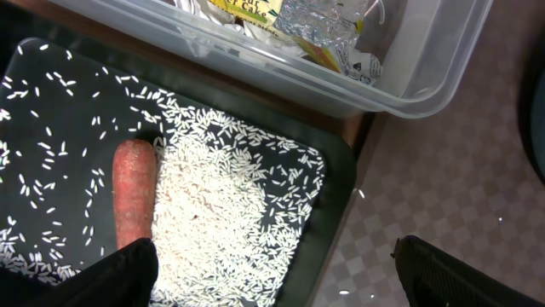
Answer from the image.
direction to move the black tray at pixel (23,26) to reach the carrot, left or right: right
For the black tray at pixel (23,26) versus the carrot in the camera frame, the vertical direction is up.
